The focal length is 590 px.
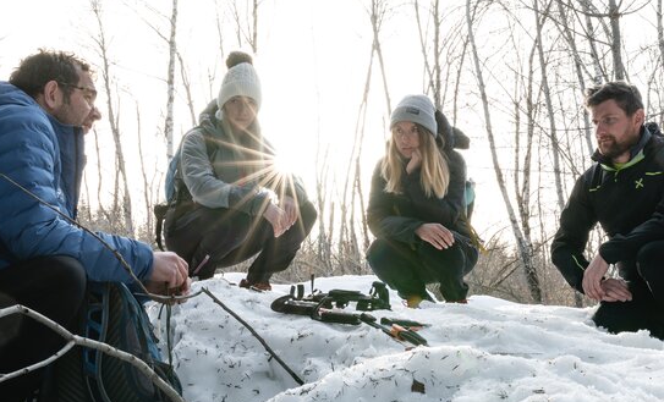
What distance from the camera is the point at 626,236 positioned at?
342 centimetres

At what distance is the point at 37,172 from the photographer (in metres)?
2.13

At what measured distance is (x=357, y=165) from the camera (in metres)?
15.0

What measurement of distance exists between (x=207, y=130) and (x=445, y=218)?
6.45ft

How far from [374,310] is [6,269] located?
2.03 metres

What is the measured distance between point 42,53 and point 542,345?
99.0 inches

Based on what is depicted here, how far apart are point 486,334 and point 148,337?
1.57 meters

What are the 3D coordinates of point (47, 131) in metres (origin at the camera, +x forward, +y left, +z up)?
(2.27, 1.05, 0.25)

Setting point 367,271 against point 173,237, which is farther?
point 367,271

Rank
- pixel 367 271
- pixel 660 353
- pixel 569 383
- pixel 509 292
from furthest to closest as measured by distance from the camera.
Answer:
pixel 367 271, pixel 509 292, pixel 660 353, pixel 569 383

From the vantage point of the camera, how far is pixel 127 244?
2.26 metres

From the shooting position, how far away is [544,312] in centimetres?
404

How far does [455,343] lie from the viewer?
2.77m

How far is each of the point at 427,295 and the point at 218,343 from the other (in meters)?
2.00

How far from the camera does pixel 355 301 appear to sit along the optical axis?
3638 millimetres

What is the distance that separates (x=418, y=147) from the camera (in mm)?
4656

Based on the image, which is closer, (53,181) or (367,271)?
(53,181)

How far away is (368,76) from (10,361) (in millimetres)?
13551

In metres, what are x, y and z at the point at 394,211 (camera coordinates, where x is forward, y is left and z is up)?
(4.79, -0.51, -0.09)

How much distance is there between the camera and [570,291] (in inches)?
395

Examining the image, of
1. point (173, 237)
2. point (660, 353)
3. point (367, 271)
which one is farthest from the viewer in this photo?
point (367, 271)

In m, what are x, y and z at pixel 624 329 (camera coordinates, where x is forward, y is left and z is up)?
(3.47, -1.79, -0.78)

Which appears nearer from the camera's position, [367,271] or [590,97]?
[590,97]
